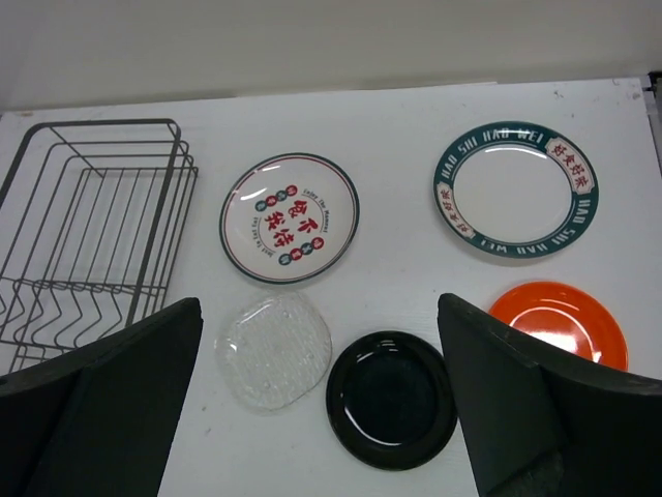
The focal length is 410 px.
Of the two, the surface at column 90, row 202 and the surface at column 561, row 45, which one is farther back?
The surface at column 90, row 202.
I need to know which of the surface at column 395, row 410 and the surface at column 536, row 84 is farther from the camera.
The surface at column 536, row 84.
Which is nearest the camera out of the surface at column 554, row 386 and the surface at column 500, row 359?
The surface at column 554, row 386.
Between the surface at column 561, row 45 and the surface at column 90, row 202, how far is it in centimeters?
73.1 cm.
